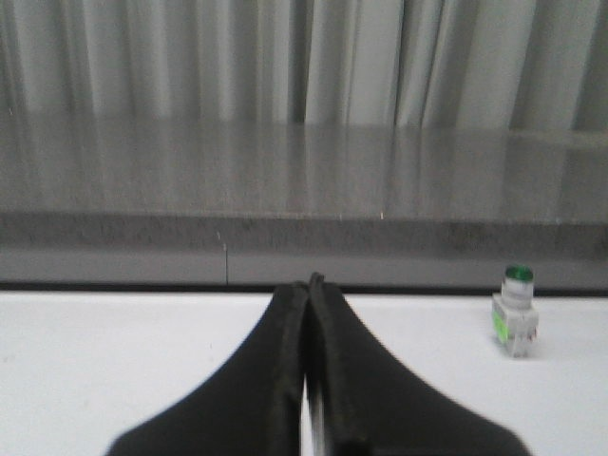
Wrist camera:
Q1. What is the true length of the green-capped push-button switch, not its size in pixels?
A1. ~3.5 inches

Q2. The green-capped push-button switch — depth?
A2. ~17.2 inches

